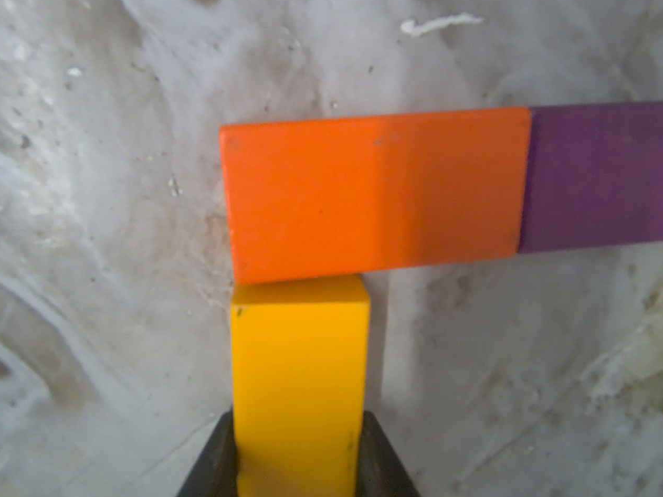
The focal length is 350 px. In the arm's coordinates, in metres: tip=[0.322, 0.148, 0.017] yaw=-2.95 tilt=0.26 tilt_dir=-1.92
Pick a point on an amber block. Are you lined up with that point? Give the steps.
Amber block: pixel (298, 363)
Where the gripper would land: (300, 430)
Offset right in the picture ≈ -0.003 m
Offset up in the picture ≈ 0.028 m
Picture right, in the arm's axes = (cos(yaw), sin(yaw)) = (cos(-2.95), sin(-2.95)) = (-0.982, -0.190)
Picture up, in the arm's axes = (-sin(yaw), cos(yaw)) = (0.190, -0.982)
Move = offset right · picture right + offset up · picture up = -0.003 · (-0.982, -0.190) + 0.028 · (0.190, -0.982) = (0.008, -0.027) m
Goal = tip + move = (0.322, 0.148) + (0.008, -0.027) = (0.330, 0.121) m
Distance to move = √(0.008² + (-0.027)²) = 0.028 m
Lined up (within 0.02 m)? 0.028 ≥ 0.02, so no
